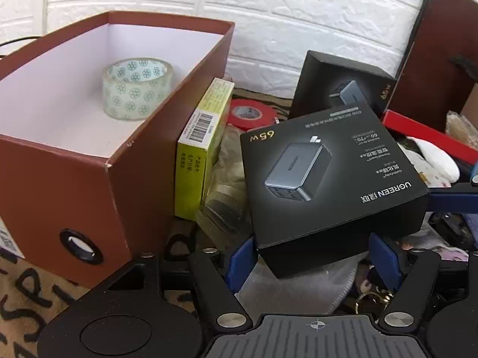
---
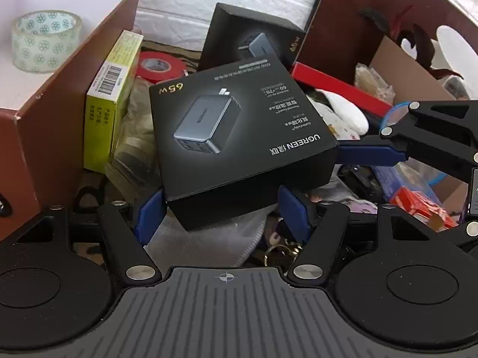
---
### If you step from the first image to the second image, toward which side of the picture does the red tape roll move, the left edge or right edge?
Left edge

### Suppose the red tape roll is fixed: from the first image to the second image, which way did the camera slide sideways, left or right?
Right

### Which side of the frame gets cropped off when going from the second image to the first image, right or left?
Right

